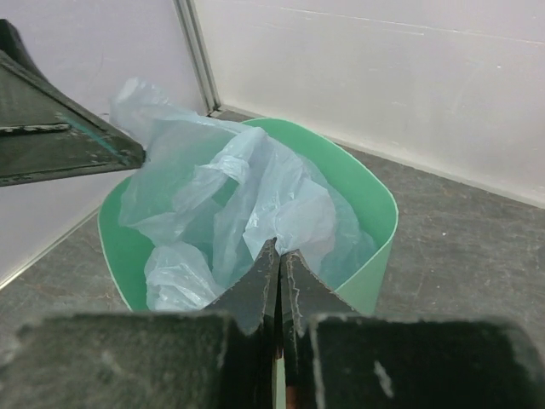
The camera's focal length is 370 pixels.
The surface at (25, 271) farther than the surface at (438, 284) by?
1: 12.0 cm 2: 20.9 cm 3: 63.2 cm 4: 36.3 cm
1
Tell me: the surface at (94, 235) or the surface at (535, 106), which is nearer the camera?
1: the surface at (535, 106) 2: the surface at (94, 235)
1
quick q: the surface at (438, 25) under 40 cm from the cam?
1: No 2: Yes
1
Is distance camera to the surface at (469, 277) smaller than 100 cm?
1: No 2: Yes
2
100 cm: is the surface at (380, 20) farther than that from the camera?
1: No 2: Yes
1
What is the Euclidean distance between the surface at (25, 271) and the surface at (469, 277)?
1: 69.7 cm 2: 141.6 cm
1
